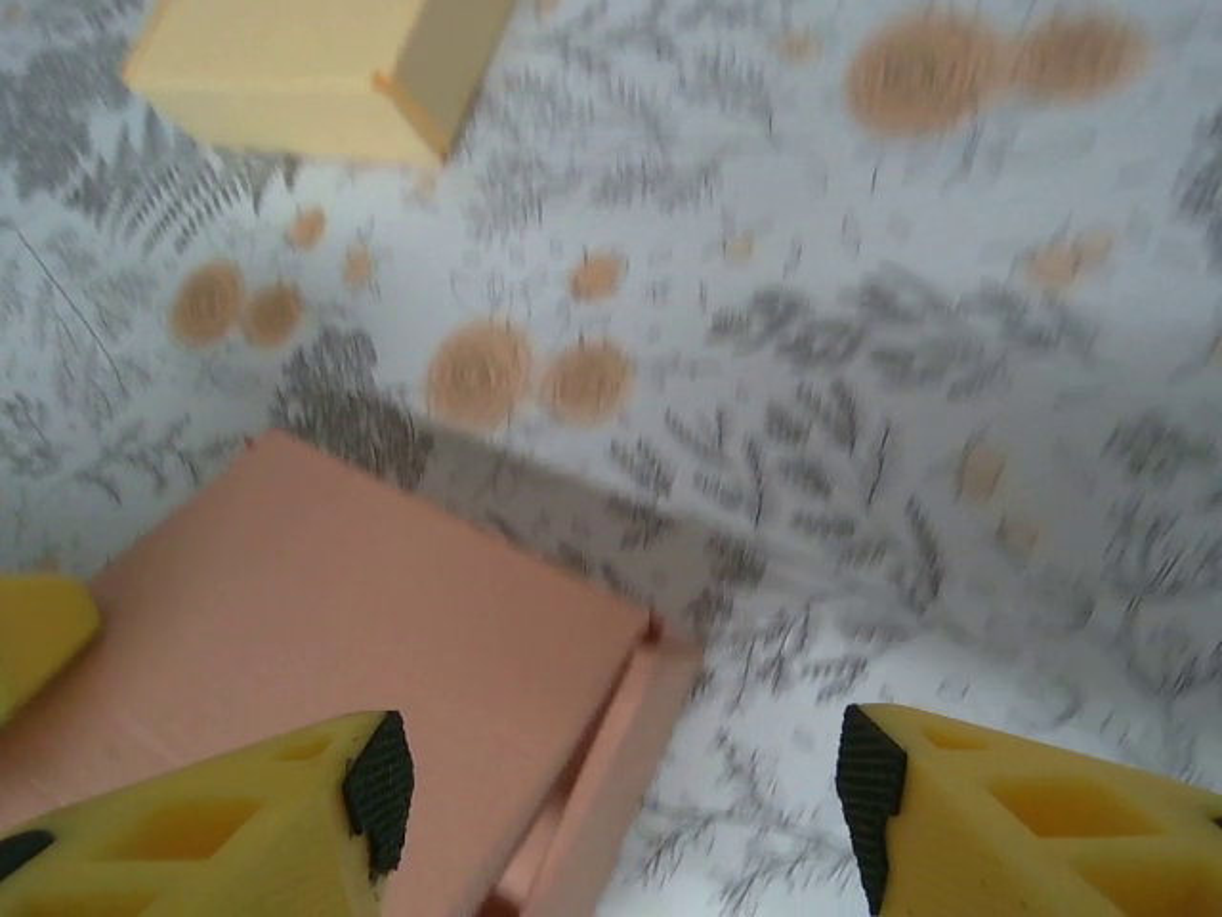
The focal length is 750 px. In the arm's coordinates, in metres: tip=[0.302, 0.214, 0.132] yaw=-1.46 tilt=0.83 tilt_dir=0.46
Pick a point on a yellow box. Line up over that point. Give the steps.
Yellow box: at (308, 67)
Going straight down, the gripper lands at: (778, 723)
Gap right in the picture ~ -0.143 m
Gap up in the picture ~ 0.227 m
Picture right, in the arm's axes = (cos(yaw), sin(yaw)) = (cos(-1.46), sin(-1.46)) = (0.111, -0.994)
Picture up, in the arm's axes = (-sin(yaw), cos(yaw)) = (0.994, 0.111)
Move = gap right * picture right + gap up * picture up = -0.143 * (0.111, -0.994) + 0.227 * (0.994, 0.111) = (0.210, 0.167) m
Goal = tip + move = (0.302, 0.214) + (0.210, 0.167) = (0.512, 0.381) m
Length of the move = sqrt(0.210**2 + 0.167**2) = 0.268 m
Lined up already (within 0.02 m)? 0.268 >= 0.02, so no
